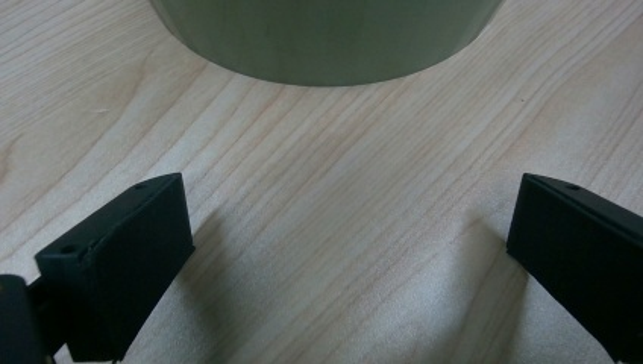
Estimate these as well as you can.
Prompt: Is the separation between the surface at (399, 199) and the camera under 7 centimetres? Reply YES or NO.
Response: NO

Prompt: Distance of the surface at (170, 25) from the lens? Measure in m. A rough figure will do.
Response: roughly 0.12 metres

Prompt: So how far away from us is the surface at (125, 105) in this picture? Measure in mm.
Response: roughly 116 millimetres

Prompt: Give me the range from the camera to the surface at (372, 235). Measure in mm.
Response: roughly 97 millimetres

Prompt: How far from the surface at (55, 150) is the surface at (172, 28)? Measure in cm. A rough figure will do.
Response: roughly 6 centimetres

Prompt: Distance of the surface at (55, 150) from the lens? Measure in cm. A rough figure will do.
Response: roughly 11 centimetres

